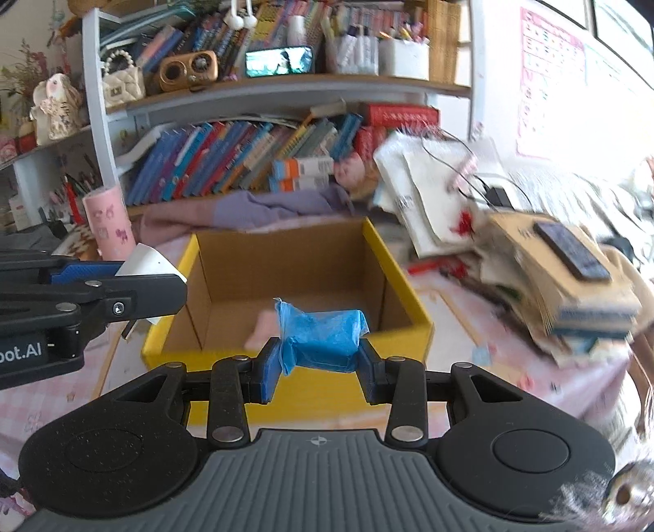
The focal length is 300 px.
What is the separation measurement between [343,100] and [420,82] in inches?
9.14

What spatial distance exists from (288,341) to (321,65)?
692mm

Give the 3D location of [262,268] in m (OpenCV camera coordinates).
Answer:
(-0.077, -0.006, 0.421)

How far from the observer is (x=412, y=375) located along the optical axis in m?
0.08

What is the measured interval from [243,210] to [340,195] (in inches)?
8.73

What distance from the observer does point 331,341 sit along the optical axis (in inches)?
5.04

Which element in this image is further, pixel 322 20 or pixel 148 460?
pixel 322 20

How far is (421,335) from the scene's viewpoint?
0.757 ft

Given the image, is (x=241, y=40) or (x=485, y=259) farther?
(x=241, y=40)

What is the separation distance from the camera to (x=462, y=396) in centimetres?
6.8

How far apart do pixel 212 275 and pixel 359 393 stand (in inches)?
10.42

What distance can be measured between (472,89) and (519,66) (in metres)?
0.57

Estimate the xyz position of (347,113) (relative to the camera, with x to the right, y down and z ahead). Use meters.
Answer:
(0.082, -0.436, 0.757)

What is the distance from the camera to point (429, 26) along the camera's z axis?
547 mm

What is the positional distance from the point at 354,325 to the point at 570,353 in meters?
0.39

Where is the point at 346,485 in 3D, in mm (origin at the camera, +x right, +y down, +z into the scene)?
(5, 36, 42)

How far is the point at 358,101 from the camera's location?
0.80 meters

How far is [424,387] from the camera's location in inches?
2.96

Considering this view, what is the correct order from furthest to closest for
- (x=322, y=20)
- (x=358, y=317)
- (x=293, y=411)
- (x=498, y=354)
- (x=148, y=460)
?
(x=322, y=20) → (x=498, y=354) → (x=293, y=411) → (x=358, y=317) → (x=148, y=460)

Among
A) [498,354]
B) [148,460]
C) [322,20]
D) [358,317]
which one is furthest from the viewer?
[322,20]

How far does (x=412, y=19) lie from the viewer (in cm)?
56.5

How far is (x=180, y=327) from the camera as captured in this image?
297mm

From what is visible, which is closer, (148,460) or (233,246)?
(148,460)
